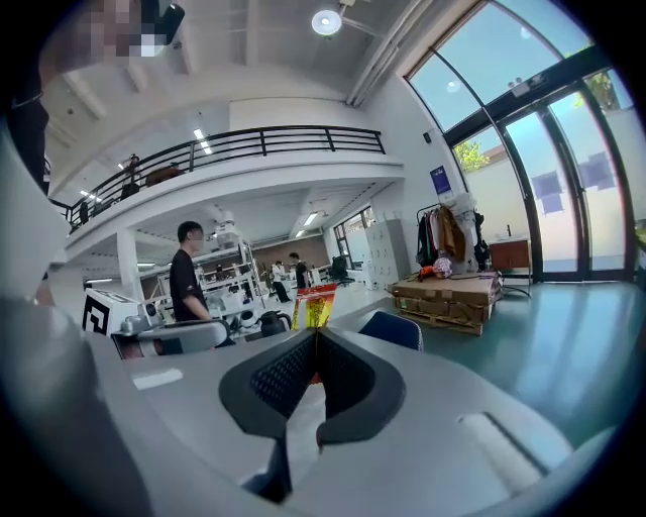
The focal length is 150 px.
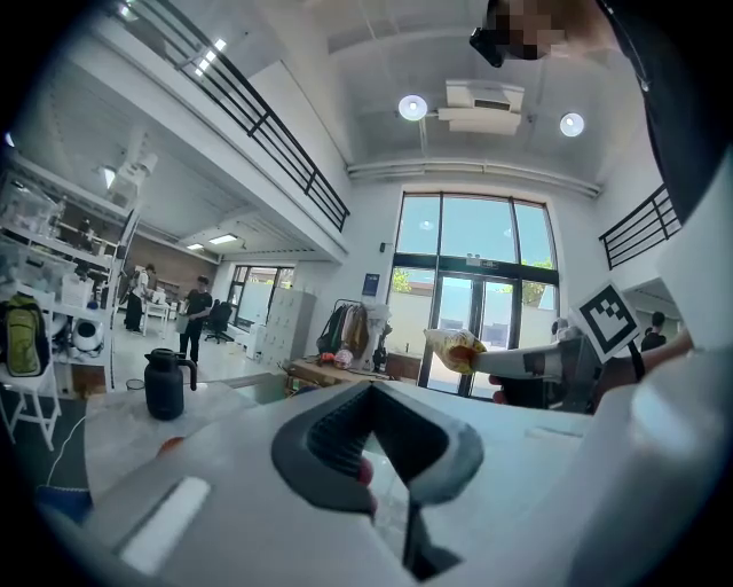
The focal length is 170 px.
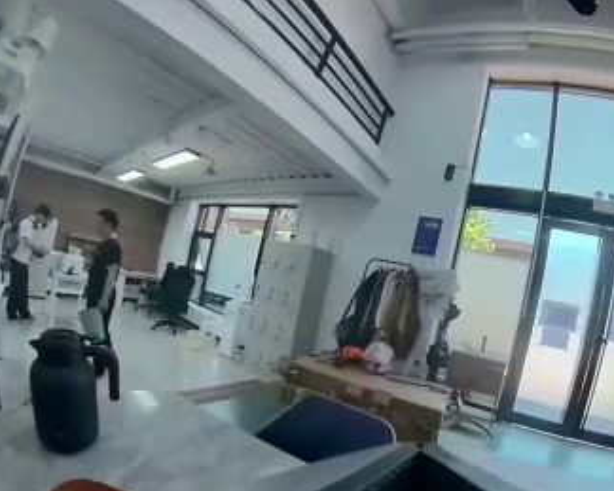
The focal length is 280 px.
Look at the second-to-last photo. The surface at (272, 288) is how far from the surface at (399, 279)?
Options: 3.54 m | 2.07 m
3.54 m
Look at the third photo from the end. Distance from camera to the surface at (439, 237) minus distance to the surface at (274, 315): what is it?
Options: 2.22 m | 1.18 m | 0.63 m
1.18 m
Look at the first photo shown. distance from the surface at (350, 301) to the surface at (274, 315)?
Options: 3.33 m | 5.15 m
3.33 m
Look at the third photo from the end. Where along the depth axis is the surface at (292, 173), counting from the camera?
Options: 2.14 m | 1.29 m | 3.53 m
2.14 m
